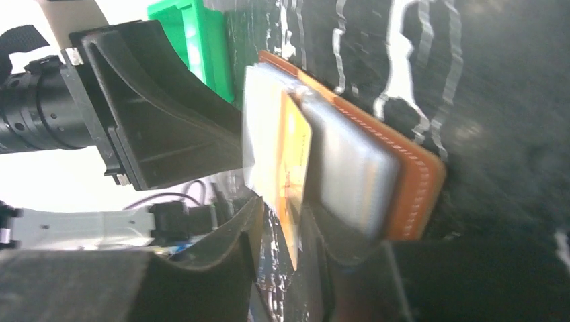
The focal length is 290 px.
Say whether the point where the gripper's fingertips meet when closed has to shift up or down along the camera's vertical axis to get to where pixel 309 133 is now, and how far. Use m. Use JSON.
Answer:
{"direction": "up", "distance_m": 0.030}

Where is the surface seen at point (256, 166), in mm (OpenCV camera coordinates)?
(-20, 1, 196)

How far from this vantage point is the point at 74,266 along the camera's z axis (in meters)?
0.03

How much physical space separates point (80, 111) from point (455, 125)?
0.651ft

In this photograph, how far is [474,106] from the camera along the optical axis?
73 mm

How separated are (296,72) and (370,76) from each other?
0.201 ft

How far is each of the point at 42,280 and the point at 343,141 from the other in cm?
9.2

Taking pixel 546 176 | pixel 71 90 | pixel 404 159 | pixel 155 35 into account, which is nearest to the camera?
pixel 546 176

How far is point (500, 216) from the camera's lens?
0.234 ft

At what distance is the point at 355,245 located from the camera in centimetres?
8.1

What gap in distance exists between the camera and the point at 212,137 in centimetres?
20.2

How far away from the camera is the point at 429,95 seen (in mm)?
85

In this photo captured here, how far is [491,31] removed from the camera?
0.07 meters

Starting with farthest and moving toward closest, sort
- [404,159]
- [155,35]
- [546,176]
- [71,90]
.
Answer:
[155,35] → [71,90] → [404,159] → [546,176]

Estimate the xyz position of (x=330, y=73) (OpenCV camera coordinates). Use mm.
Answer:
(21, -42, 134)

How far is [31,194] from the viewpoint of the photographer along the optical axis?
0.74 m

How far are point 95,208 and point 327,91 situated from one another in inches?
35.24

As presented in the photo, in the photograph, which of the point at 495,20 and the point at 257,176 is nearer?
the point at 495,20

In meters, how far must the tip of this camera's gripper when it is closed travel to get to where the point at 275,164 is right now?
0.03

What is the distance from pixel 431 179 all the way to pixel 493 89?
28 millimetres

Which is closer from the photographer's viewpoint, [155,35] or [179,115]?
[179,115]

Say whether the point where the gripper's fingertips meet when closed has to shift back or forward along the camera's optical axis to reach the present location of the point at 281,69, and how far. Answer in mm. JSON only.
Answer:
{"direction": "forward", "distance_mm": 27}

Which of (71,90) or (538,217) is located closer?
(538,217)

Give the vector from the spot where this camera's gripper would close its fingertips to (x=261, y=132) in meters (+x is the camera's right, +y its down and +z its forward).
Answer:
(-0.006, -0.037, 0.027)

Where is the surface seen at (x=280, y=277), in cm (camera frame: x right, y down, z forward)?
(-0.4, 10.0, 25.6)

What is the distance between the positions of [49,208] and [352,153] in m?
0.94

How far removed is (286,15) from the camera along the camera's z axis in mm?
168
